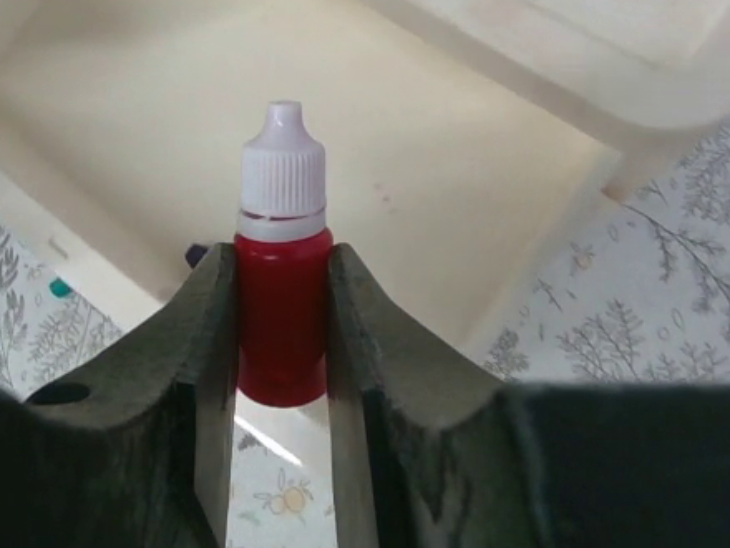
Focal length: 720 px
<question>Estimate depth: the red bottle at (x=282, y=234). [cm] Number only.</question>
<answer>13.2</answer>
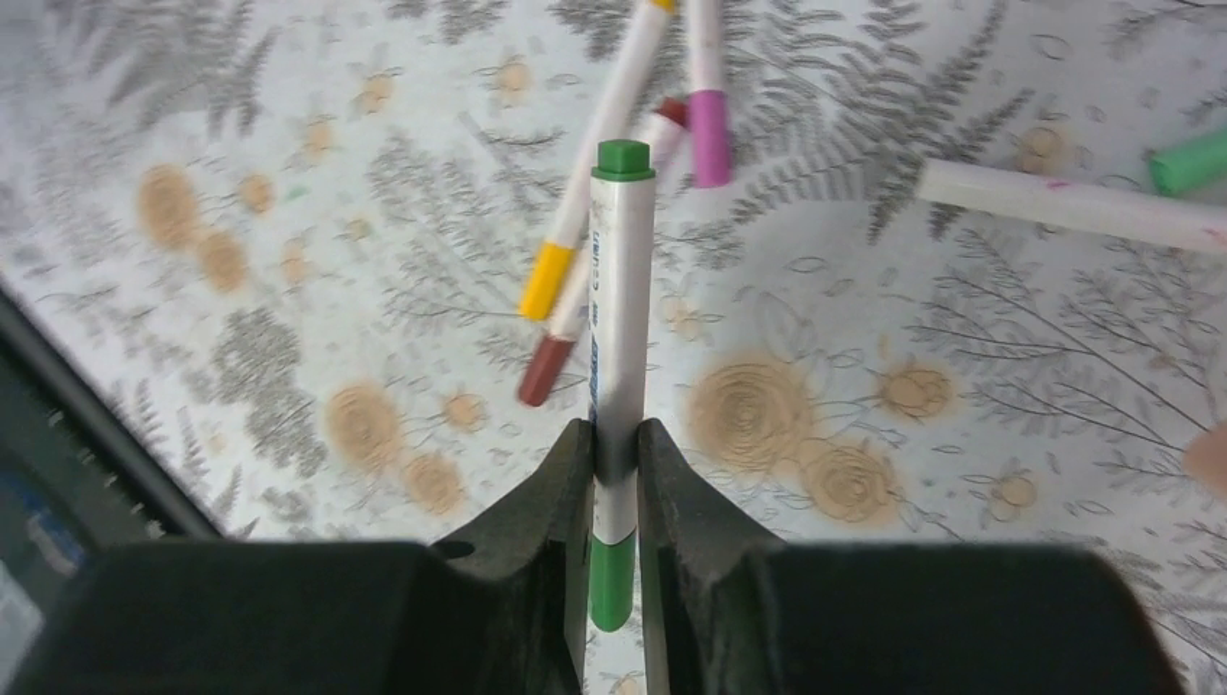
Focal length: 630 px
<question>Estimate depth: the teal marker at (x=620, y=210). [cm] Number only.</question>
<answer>12.0</answer>
